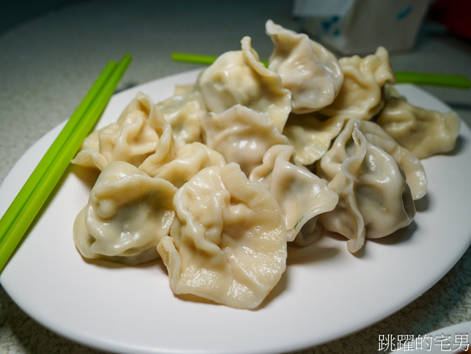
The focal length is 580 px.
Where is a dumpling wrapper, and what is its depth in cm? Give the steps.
Position in the image: (225, 239)
Edge pixels: (216, 167), (232, 306)
Apparent size = sqrt((232 - 216)**2 + (306 - 167)**2) = 140 px
Actual size ~ 6.5 cm
Depth = focal length * actual size / apparent size = 580 * 6.5 / 140 = 26.9 cm
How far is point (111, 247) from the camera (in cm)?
26.8
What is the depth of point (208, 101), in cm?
33.4
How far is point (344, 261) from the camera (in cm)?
27.6
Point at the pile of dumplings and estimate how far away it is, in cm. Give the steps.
Position in the image: (258, 167)
Edge pixels: (75, 223), (453, 113)
Apparent size = sqrt((453 - 75)**2 + (223 - 113)**2) = 394 px
Actual size ~ 20.5 cm
Depth = focal length * actual size / apparent size = 580 * 20.5 / 394 = 30.2 cm
